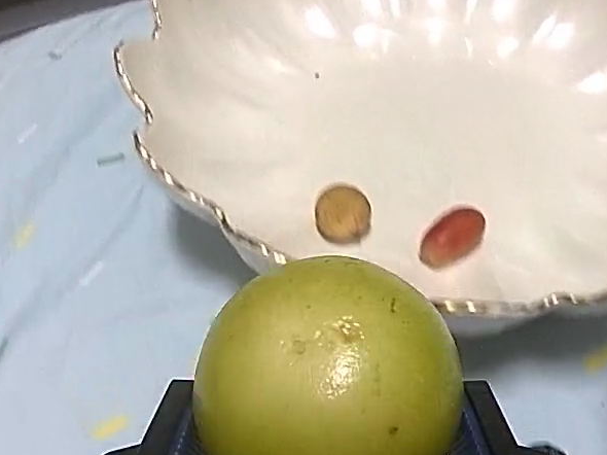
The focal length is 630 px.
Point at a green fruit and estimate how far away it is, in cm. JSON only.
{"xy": [325, 396], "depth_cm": 8.8}
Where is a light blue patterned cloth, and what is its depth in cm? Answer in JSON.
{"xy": [11, 294], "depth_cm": 25.7}
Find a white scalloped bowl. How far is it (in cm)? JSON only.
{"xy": [428, 57], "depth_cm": 34.4}
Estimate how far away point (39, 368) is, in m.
0.236
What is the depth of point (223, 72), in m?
0.308
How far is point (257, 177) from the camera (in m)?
0.282
